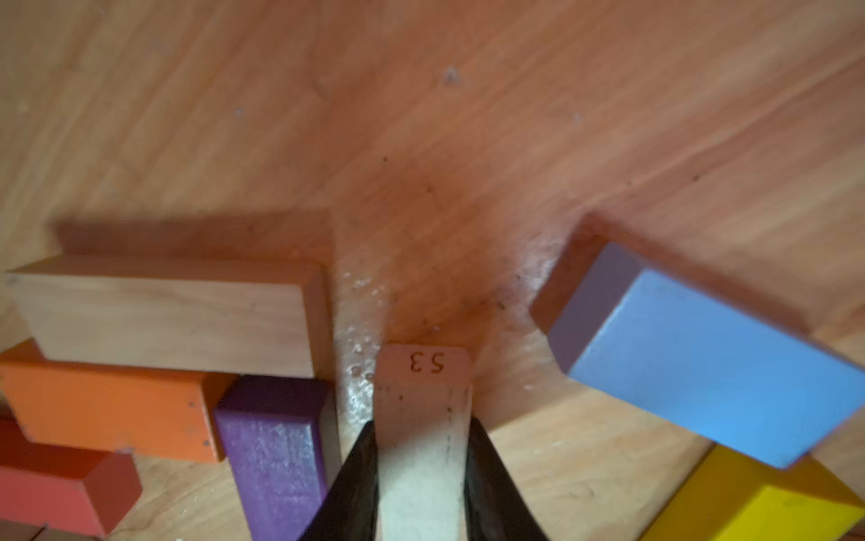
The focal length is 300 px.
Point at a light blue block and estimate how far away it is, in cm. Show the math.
Position in the image: (650, 341)
Endpoints: (679, 424), (736, 309)
Apparent size = √((736 − 679)² + (424 − 309)²) = 128 px
Real size ≈ 2.9 cm
Depth = focal length × real size ÷ apparent size = 300 × 2.9 ÷ 128 = 6.8 cm
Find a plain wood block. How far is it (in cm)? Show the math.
Position in the image: (190, 314)
Endpoints: (167, 368), (172, 259)
Apparent size = √((172 − 167)² + (368 − 259)²) = 109 px
Real size ≈ 2.8 cm
Depth = focal length × real size ÷ apparent size = 300 × 2.8 ÷ 109 = 7.7 cm
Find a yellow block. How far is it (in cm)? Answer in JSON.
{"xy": [740, 500], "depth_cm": 8.3}
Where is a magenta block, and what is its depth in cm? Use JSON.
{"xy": [275, 415], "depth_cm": 8.6}
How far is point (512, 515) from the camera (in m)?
0.061
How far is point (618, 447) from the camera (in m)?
0.096
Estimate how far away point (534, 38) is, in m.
0.061
